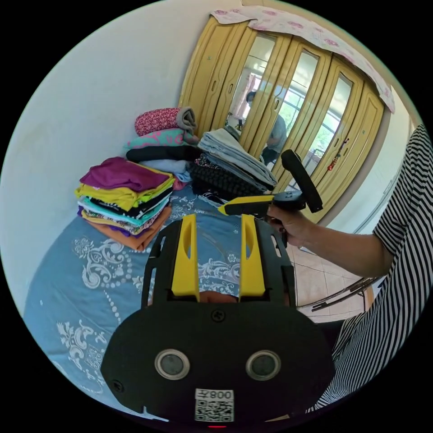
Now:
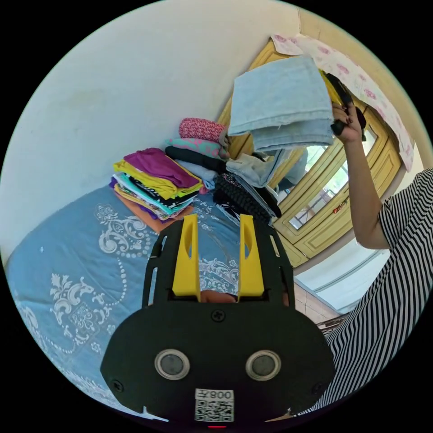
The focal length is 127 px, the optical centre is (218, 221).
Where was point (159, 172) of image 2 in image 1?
[114, 183]
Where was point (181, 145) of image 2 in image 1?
[140, 144]
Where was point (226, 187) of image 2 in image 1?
[201, 173]
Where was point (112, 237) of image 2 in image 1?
[94, 270]
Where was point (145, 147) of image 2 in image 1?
[103, 160]
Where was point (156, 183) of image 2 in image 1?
[115, 196]
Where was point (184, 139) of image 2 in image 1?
[142, 137]
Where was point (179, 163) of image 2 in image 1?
[144, 164]
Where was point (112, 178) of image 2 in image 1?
[79, 206]
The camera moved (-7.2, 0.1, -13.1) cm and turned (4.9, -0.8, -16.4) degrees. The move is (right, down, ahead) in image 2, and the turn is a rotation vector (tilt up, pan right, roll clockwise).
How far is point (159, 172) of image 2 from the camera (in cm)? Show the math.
Same point in image 1: (114, 183)
Lens distortion: too large to triangulate
Depth by eye ~ 55.5 cm
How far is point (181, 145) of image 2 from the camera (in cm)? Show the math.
Same point in image 1: (140, 144)
Lens distortion: too large to triangulate
Depth by eye ~ 86.5 cm
